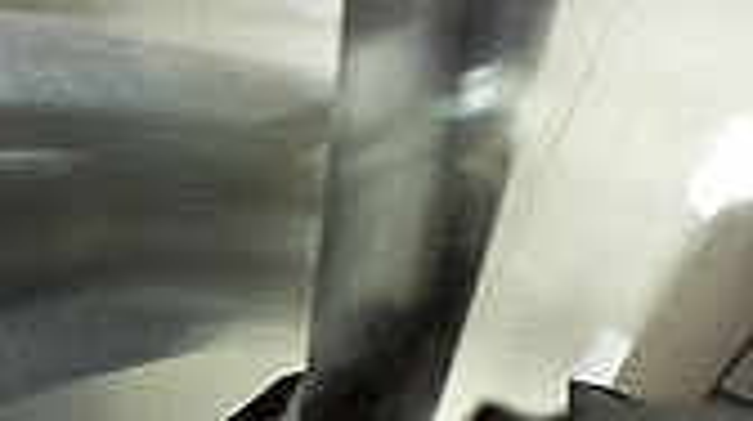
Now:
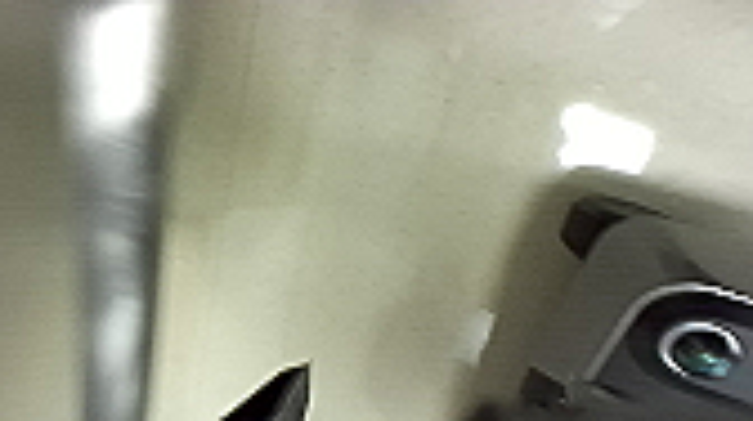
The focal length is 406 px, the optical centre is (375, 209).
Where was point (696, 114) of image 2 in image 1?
out of view
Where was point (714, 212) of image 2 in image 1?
out of view
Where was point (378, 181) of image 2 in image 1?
[537, 206]
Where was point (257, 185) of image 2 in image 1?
hidden
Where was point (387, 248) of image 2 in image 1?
[536, 265]
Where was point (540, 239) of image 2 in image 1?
[695, 272]
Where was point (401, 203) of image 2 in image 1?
[556, 227]
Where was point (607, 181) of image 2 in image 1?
out of view
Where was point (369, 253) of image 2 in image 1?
[518, 268]
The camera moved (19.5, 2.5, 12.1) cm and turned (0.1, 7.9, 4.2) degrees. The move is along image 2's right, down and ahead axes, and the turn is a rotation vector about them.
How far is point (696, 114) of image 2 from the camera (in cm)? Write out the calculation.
In image 1: out of view, so can't triangulate
Depth ≈ 55.4 cm
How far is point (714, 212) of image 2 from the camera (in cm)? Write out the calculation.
In image 1: out of view, so can't triangulate
Depth ≈ 56.7 cm
